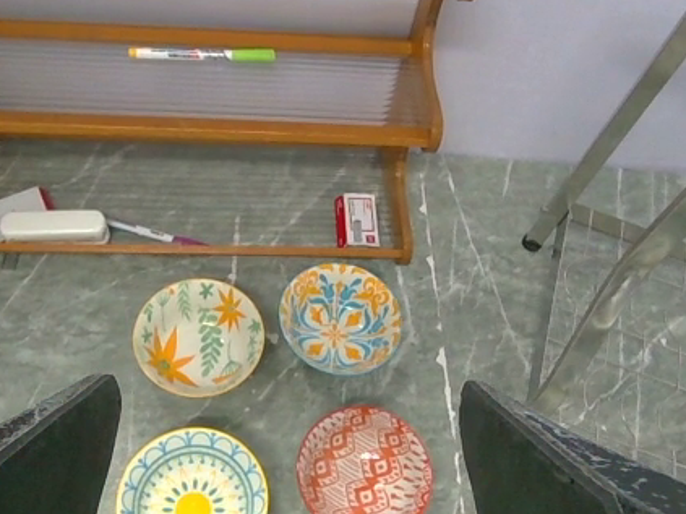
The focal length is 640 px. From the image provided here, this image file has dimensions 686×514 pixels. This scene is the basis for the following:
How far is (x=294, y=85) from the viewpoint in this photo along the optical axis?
709mm

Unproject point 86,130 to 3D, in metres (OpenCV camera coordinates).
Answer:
(-0.233, -0.115, 0.568)

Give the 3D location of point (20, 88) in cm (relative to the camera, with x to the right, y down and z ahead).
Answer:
(-35.4, -18.5, 68.1)

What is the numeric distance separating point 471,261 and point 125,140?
1.423 feet

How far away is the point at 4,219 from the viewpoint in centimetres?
62.7

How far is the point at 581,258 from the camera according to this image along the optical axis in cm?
77.9

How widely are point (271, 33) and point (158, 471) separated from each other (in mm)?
441

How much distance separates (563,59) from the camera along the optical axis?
72.6 centimetres

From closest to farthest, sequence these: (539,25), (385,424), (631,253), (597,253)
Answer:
1. (631,253)
2. (385,424)
3. (539,25)
4. (597,253)

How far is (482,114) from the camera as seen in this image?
78.7cm

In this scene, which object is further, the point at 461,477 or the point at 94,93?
the point at 94,93

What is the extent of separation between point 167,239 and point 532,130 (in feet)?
1.522

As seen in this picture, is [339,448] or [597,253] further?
[597,253]

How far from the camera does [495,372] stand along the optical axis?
675mm

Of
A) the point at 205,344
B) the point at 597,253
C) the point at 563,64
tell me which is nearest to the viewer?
the point at 205,344

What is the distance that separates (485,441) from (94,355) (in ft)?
1.816

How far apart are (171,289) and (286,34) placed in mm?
283

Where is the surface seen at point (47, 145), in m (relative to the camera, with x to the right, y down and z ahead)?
(-0.347, -0.132, 0.730)

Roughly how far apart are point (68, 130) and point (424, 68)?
0.347m

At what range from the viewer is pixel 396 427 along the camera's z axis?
0.570m

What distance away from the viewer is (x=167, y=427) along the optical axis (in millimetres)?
579

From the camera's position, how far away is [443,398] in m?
0.647
